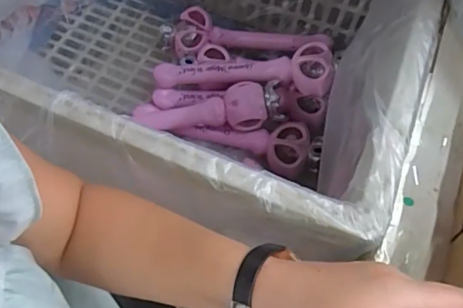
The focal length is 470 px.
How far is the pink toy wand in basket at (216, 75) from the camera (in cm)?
90.4
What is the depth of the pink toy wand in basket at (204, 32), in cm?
101.7
